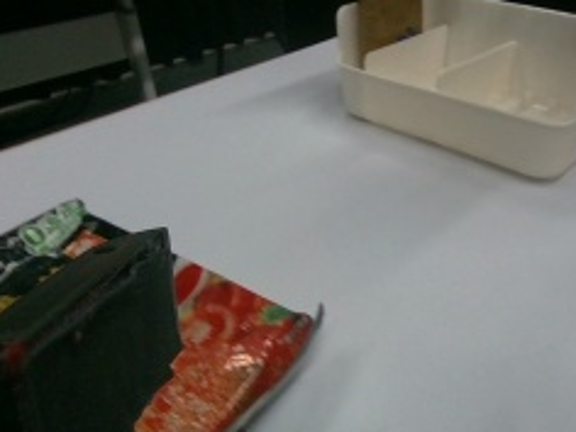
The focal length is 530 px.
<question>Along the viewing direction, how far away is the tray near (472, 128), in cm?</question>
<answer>about 39.6 cm</answer>
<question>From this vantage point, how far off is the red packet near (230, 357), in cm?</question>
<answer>about 22.4 cm</answer>
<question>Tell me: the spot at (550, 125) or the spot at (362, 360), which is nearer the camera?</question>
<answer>the spot at (362, 360)</answer>
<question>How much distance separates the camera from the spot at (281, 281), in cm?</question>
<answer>about 31.7 cm</answer>
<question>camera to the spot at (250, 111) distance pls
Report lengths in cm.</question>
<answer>about 52.4 cm</answer>
